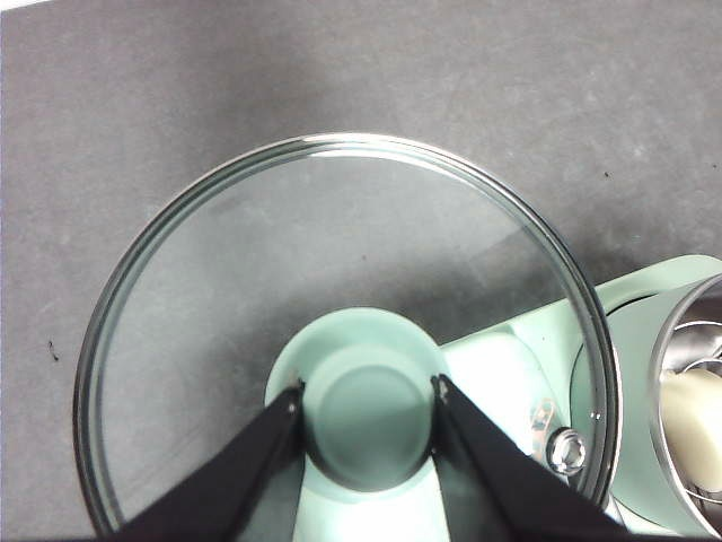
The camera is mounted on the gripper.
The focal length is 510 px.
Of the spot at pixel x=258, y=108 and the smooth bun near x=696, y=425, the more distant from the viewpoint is the spot at pixel x=258, y=108.
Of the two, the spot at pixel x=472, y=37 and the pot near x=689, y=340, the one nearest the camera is the pot near x=689, y=340.
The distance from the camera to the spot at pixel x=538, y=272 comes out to 41.9 cm.
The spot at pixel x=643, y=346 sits 28.3 cm from the camera.
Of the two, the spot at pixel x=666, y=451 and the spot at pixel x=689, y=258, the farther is the spot at pixel x=689, y=258.
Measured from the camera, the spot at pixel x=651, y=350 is 27.2 cm away.
